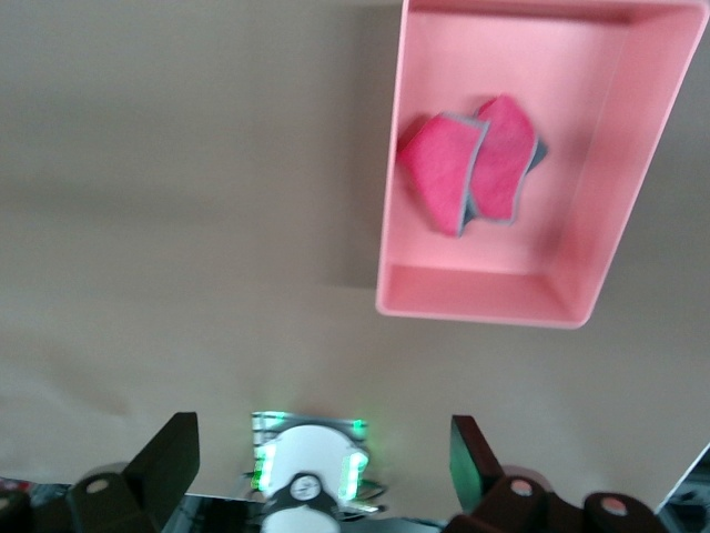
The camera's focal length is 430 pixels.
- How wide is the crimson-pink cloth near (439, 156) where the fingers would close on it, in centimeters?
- I'd put it at 7.7 centimeters.
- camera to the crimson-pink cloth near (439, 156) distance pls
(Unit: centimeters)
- About 46.5 centimeters.
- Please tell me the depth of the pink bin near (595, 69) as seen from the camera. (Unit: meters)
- Maybe 0.447 meters.
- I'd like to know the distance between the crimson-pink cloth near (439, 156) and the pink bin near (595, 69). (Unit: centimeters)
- Around 18.4 centimeters.
